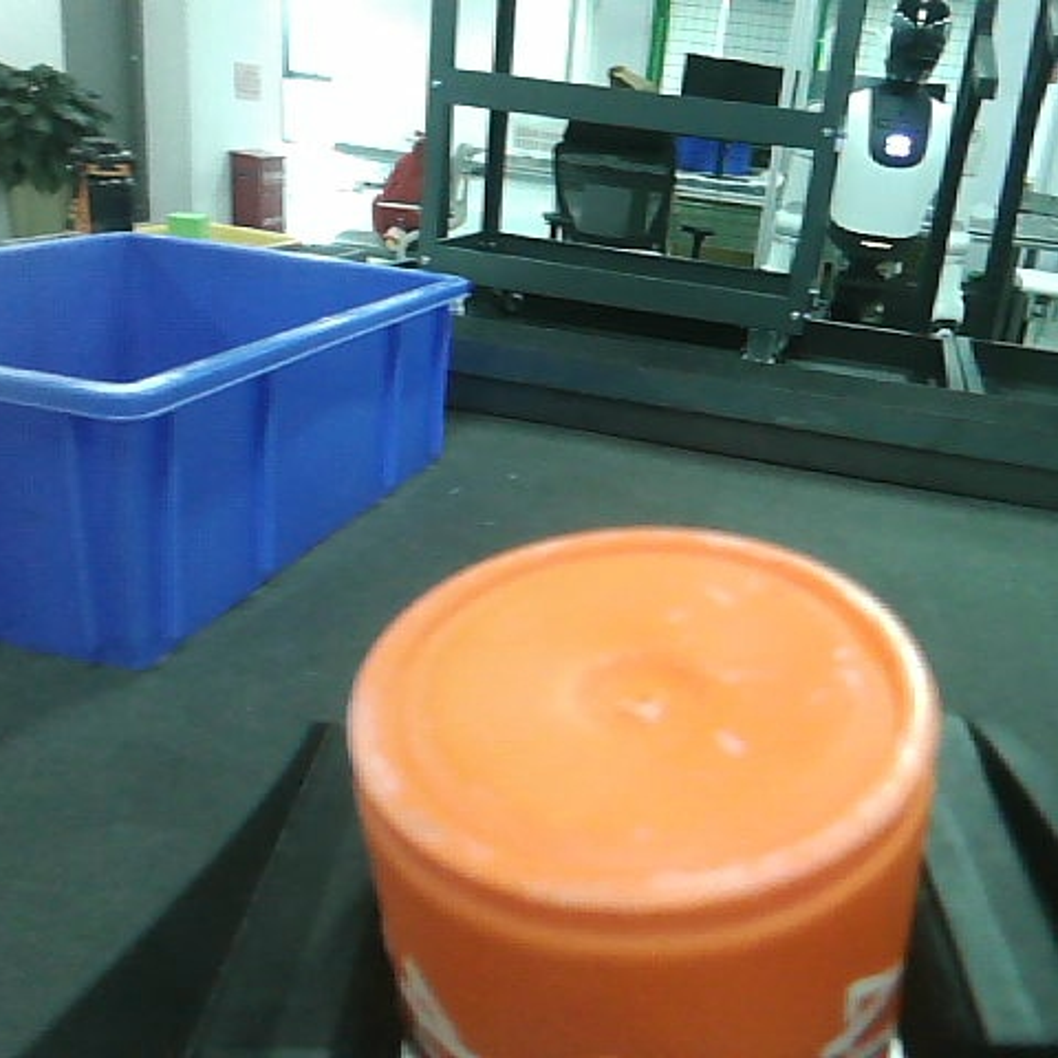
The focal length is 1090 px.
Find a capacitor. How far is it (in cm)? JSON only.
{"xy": [642, 730], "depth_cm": 8.2}
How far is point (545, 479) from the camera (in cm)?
101.0
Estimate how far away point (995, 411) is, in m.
1.10
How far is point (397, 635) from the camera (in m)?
0.09
